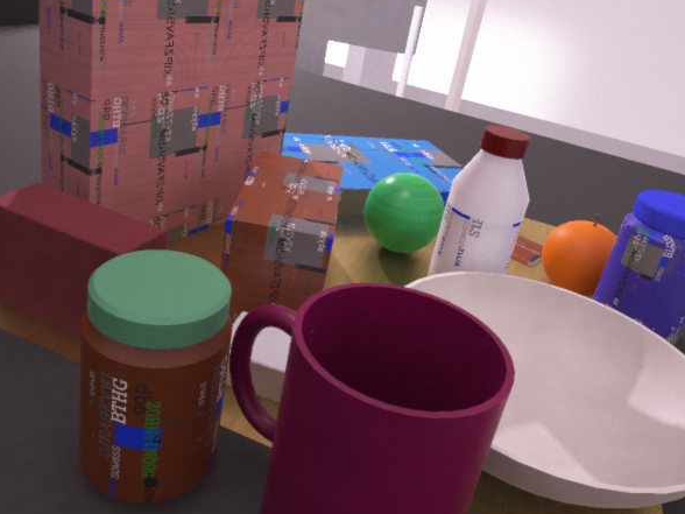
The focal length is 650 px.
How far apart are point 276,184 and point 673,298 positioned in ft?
0.920

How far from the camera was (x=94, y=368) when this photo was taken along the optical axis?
252 millimetres

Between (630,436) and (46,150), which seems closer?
(630,436)

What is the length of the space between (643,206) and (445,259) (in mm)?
137

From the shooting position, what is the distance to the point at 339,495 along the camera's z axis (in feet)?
0.765

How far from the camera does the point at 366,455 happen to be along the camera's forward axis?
0.222m

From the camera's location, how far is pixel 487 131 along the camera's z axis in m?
0.425

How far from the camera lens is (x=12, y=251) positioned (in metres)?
0.369

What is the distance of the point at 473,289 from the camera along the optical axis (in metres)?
0.439

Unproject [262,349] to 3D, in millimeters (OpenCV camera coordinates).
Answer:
(-44, 51, 361)

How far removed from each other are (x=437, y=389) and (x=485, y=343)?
1.58 inches

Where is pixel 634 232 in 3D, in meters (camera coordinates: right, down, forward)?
(0.199, -0.017, 0.452)

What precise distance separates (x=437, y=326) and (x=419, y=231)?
23.7 centimetres

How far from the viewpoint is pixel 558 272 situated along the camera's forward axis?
52.2 centimetres

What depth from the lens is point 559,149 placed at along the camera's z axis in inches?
37.66
